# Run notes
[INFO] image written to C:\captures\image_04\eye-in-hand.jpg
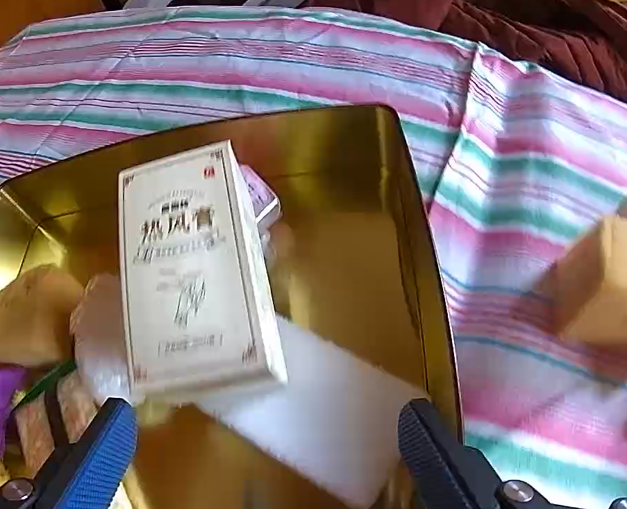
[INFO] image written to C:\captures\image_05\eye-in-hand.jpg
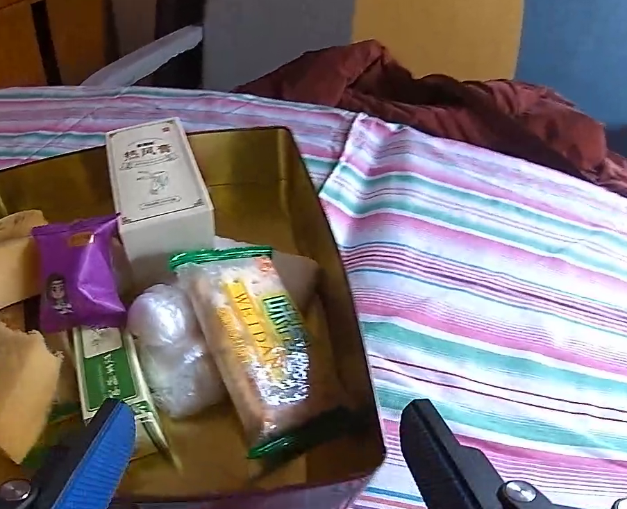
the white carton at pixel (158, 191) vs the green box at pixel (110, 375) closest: the green box
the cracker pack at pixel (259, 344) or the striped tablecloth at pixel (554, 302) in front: the cracker pack
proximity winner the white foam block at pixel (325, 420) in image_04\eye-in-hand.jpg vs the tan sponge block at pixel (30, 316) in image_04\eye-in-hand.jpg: the white foam block
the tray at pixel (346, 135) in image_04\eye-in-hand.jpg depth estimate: 0.235 metres
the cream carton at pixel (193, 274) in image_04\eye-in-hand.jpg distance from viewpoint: 0.148 metres
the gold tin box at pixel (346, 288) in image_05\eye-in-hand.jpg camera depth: 0.206 metres
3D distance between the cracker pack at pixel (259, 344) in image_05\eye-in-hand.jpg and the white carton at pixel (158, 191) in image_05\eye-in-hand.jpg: 0.101 metres
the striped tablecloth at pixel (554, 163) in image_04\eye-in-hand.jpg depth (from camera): 0.249 metres
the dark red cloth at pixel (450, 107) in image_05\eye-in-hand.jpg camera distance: 0.543 metres
